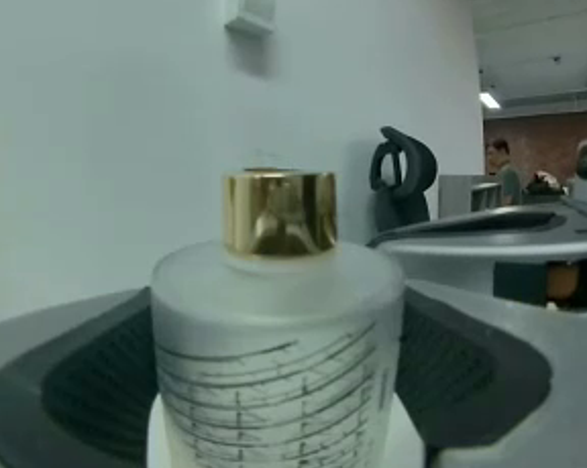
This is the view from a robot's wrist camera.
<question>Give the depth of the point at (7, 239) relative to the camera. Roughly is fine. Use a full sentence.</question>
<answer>From the viewpoint of this photo, the point at (7, 239) is 29 centimeters away.</answer>
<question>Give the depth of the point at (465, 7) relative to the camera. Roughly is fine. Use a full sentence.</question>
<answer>From the viewpoint of this photo, the point at (465, 7) is 127 centimeters away.</answer>
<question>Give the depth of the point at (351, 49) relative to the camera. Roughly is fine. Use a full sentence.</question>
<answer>From the viewpoint of this photo, the point at (351, 49) is 64 centimeters away.</answer>
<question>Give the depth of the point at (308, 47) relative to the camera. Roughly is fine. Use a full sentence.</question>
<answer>From the viewpoint of this photo, the point at (308, 47) is 55 centimeters away.</answer>
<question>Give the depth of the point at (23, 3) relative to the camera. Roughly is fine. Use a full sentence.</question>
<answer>From the viewpoint of this photo, the point at (23, 3) is 22 centimeters away.</answer>
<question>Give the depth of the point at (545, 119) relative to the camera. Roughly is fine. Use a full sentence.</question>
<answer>From the viewpoint of this photo, the point at (545, 119) is 446 centimeters away.</answer>
